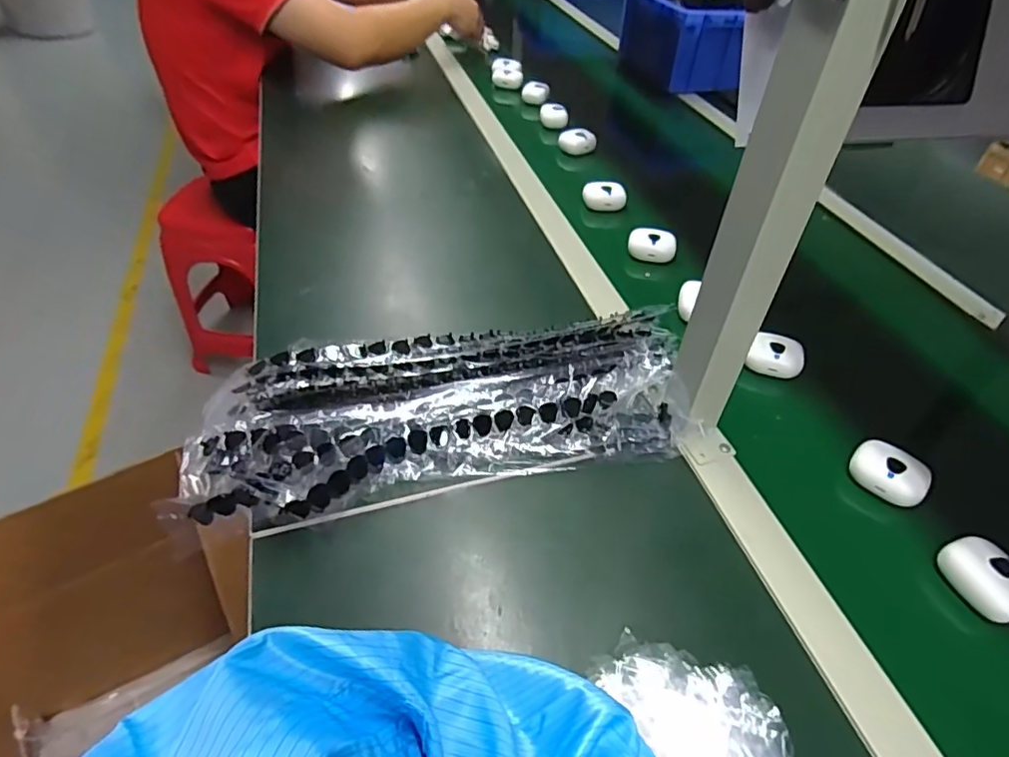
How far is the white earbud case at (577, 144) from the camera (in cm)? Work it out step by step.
Edge pixels: (557, 142), (597, 142)
True size ≈ 6.6 cm
Apparent size = 597 - 557 = 40 px
Focal length ≈ 560 px
Distance = focal length · true size / apparent size = 560 · 6.6 / 40 = 92.4 cm
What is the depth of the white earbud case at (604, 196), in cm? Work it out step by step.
Edge pixels: (581, 197), (627, 197)
True size ≈ 6.4 cm
Apparent size = 627 - 581 = 46 px
Distance = focal length · true size / apparent size = 560 · 6.4 / 46 = 77.9 cm
